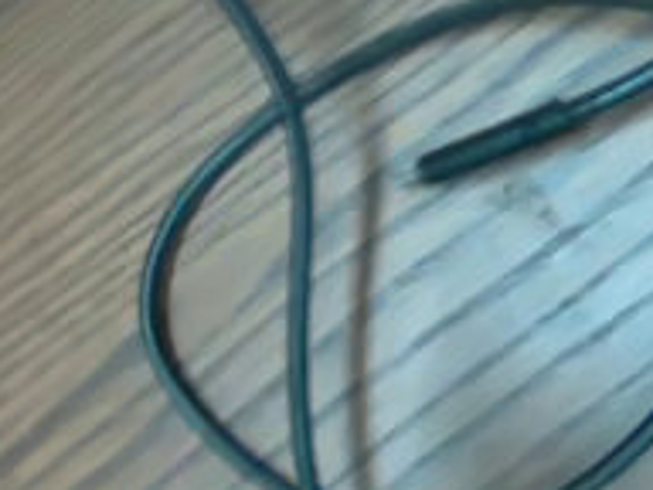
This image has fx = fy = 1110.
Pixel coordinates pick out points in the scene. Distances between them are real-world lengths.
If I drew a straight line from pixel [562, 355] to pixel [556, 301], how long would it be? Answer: About 1.0 cm
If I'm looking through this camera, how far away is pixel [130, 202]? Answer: About 24.0 cm
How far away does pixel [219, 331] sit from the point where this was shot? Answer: About 23.1 cm
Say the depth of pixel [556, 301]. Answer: About 20.8 cm
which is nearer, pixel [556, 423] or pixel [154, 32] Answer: Pixel [556, 423]
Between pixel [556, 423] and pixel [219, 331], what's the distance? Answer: About 7.2 cm
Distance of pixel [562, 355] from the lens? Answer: About 20.7 cm
